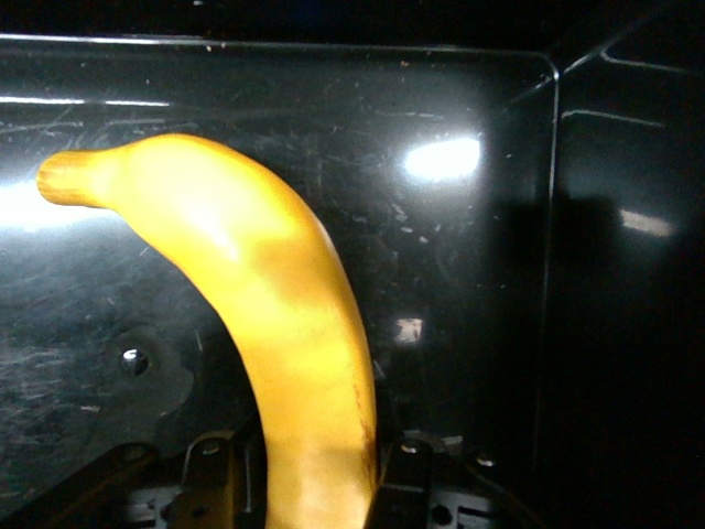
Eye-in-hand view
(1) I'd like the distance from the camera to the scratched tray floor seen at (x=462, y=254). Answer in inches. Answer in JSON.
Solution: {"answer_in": 6}
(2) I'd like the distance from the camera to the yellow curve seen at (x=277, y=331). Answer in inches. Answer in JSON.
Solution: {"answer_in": 5}
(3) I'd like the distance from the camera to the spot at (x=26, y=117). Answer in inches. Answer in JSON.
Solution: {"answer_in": 5}
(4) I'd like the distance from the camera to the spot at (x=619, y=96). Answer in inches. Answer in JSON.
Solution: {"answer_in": 5}
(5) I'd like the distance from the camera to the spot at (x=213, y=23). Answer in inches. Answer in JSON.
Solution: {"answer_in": 5}
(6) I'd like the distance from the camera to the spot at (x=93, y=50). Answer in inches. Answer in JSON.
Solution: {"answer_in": 5}
